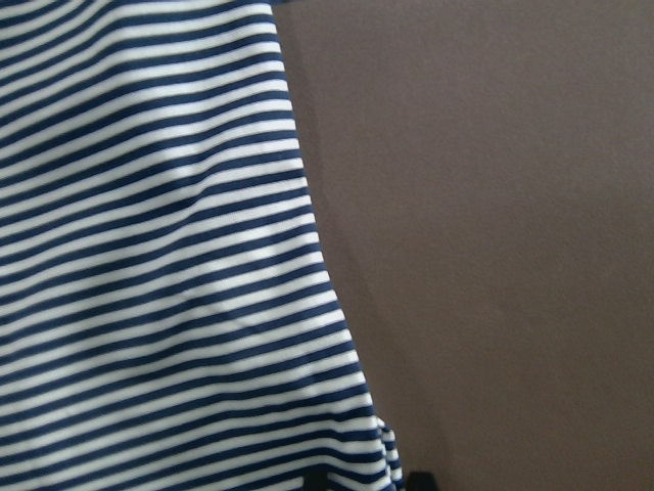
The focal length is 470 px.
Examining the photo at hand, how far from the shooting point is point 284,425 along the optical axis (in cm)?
14.0

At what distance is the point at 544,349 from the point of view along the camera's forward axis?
0.486ft

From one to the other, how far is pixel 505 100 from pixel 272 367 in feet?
0.36

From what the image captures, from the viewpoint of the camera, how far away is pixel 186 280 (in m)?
0.14

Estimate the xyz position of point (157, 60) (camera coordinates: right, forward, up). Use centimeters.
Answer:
(-5.1, 14.2, 5.5)

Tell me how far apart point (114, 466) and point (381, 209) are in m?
0.11

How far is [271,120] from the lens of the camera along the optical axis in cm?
14.4

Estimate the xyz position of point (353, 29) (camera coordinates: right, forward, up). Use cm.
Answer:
(0.8, 15.4, 7.0)

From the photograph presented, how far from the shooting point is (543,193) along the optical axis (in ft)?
0.49

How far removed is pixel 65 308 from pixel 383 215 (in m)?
0.10

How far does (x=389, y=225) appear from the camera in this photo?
15.3 centimetres

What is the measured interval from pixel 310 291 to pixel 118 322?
0.06m

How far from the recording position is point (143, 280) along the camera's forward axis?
5.66 inches

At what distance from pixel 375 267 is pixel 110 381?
8.9cm

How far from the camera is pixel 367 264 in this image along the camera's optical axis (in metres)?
0.15

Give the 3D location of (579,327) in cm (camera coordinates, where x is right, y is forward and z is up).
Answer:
(7.8, 14.7, -2.6)

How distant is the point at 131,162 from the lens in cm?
14.3

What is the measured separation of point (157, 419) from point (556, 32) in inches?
6.76
